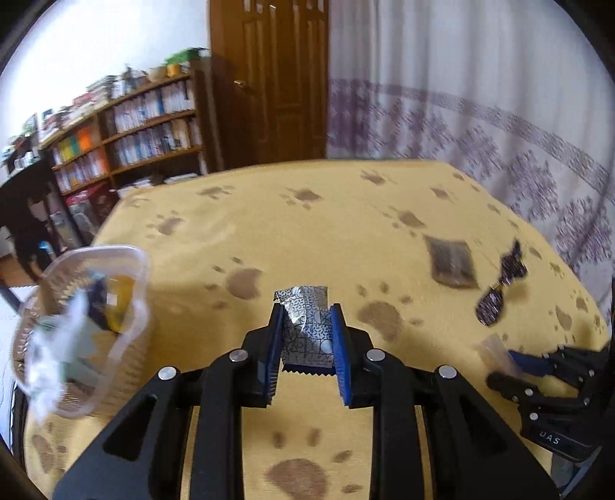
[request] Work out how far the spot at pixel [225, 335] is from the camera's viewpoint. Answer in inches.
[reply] 7.6 inches.
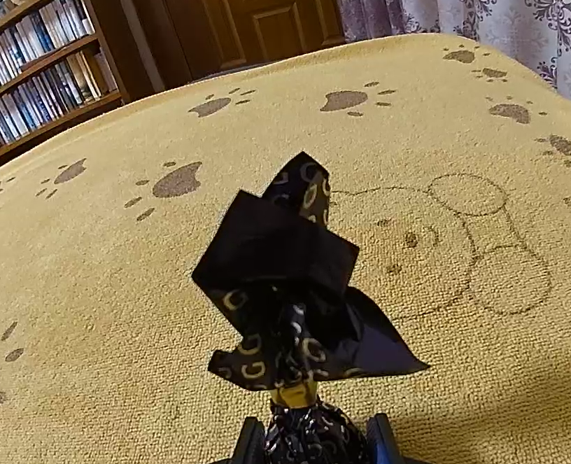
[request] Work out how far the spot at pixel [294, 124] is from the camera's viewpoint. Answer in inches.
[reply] 12.1 inches.
